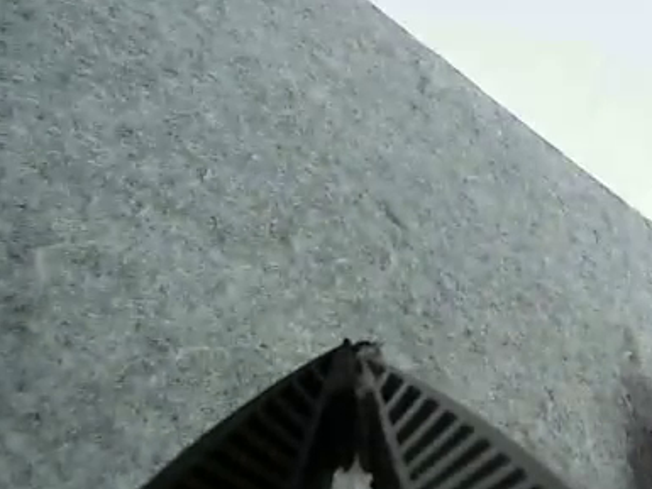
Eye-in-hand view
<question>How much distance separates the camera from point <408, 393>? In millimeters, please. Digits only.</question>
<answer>118</answer>
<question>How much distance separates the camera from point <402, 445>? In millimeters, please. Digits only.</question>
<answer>105</answer>
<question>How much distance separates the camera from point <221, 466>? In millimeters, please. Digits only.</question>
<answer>102</answer>
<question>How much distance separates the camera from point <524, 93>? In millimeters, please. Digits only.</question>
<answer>474</answer>
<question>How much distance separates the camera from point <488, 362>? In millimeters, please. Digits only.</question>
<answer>319</answer>
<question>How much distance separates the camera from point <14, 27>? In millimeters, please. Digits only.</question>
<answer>265</answer>
